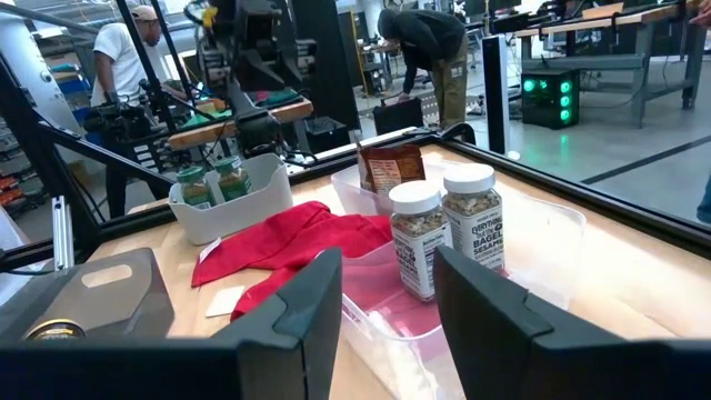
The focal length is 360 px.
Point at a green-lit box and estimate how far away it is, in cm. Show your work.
Location: (547, 86)
Edge pixels: (521, 98), (578, 98)
Apparent size = 578 - 521 = 57 px
Physical size ≈ 69.2 cm
Depth = focal length · physical size / apparent size = 360 · 69.2 / 57 = 437.1 cm
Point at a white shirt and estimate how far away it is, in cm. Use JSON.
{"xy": [117, 50], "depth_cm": 249.9}
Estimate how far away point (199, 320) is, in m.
0.408
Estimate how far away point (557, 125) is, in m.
4.130
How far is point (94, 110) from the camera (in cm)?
245.4
